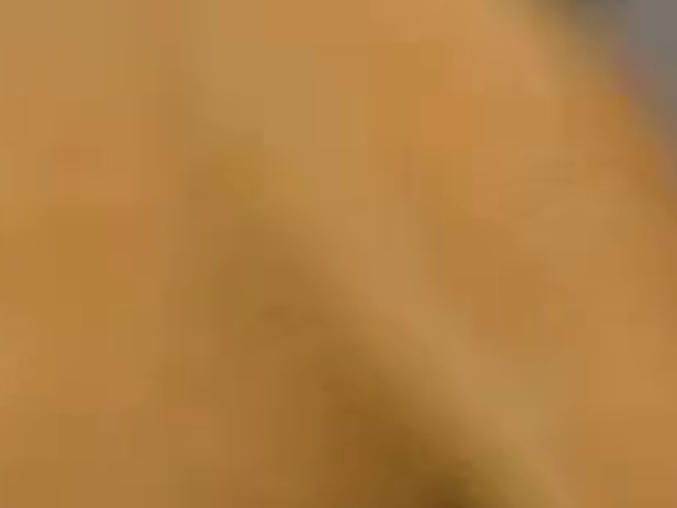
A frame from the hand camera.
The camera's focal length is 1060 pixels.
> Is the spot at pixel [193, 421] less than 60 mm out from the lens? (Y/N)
N
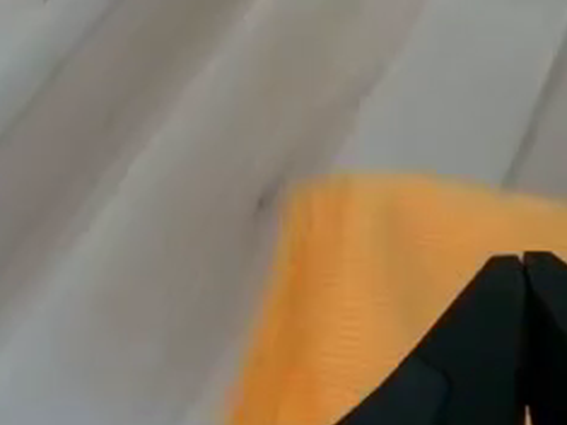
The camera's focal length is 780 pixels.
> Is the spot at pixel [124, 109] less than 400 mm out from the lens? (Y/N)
Y
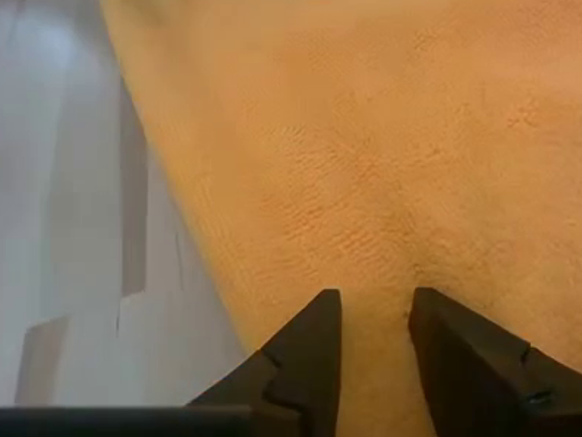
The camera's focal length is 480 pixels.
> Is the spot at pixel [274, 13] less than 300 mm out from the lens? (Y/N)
Y
